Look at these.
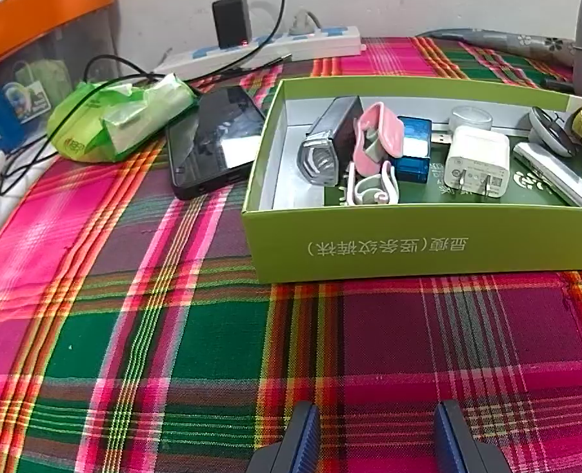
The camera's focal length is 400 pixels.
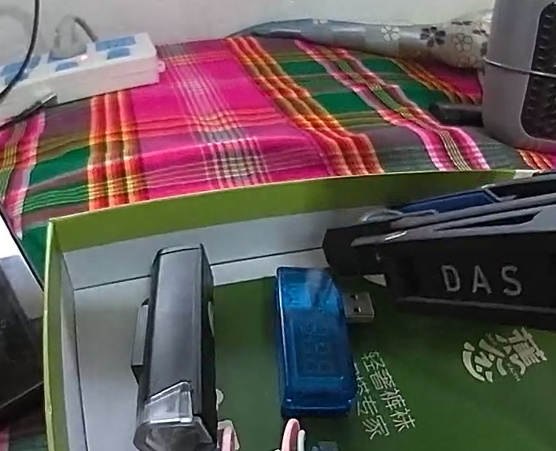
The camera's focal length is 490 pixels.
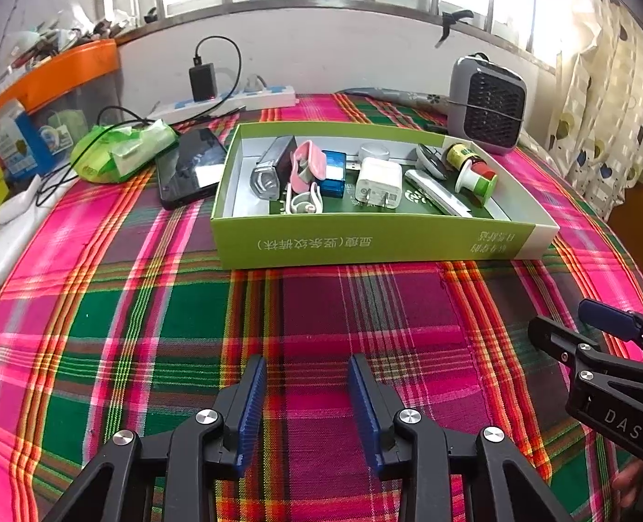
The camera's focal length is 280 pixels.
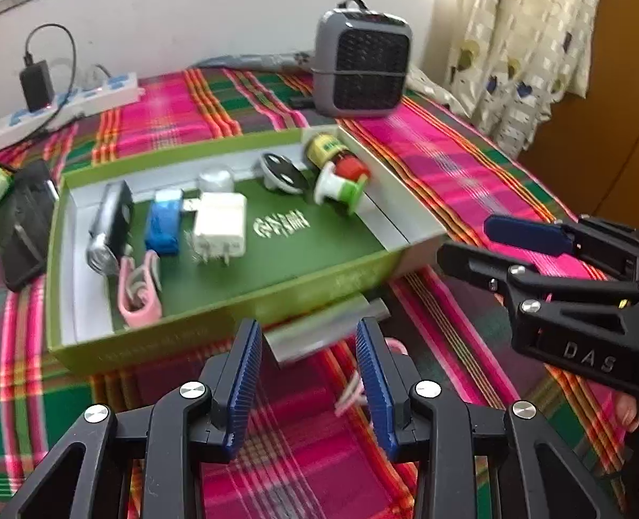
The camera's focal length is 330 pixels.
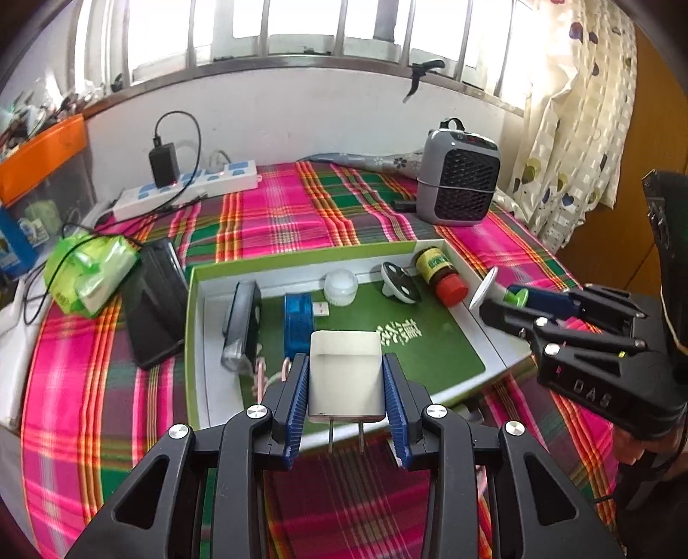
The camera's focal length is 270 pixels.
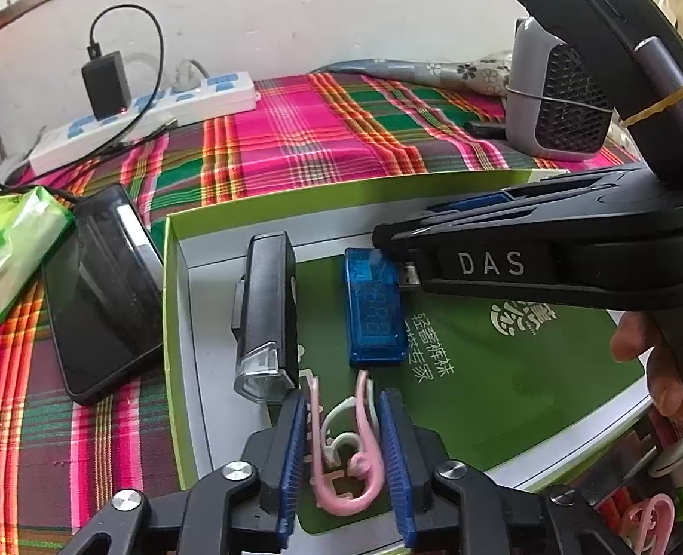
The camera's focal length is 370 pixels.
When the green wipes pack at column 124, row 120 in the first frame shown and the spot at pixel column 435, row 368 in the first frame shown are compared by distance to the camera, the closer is the spot at pixel column 435, row 368 in the first frame shown.
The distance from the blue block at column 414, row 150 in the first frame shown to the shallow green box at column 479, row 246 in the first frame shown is 7.7 cm.
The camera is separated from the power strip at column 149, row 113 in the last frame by 30.1 cm.
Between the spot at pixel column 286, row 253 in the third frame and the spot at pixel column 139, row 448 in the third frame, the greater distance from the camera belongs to the spot at pixel column 286, row 253 in the third frame.
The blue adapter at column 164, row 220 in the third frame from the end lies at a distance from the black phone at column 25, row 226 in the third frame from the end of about 14.2 cm.
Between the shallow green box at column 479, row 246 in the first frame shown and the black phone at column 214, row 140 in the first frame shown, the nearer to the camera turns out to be the shallow green box.
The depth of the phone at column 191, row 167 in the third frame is 24.2 cm.
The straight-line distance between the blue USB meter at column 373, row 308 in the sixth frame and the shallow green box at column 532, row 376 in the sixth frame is 7.7 cm.
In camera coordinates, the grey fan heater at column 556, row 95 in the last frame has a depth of 23.9 cm.
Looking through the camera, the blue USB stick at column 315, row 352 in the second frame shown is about 14.1 cm away.
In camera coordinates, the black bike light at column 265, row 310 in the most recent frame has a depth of 12.5 cm.
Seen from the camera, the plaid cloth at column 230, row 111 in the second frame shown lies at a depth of 32.2 cm.
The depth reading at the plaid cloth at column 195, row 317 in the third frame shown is 13.9 cm.
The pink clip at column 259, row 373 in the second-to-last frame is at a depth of 15.2 cm.
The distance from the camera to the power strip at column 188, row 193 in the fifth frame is 33.4 cm.
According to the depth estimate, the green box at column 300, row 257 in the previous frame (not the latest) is 21.4 cm from the camera.
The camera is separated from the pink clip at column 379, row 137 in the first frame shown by 18.8 cm.
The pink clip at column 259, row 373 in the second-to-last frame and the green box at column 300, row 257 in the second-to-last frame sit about 10.1 cm from each other.
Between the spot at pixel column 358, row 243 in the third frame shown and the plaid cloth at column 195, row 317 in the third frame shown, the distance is 9.6 cm.
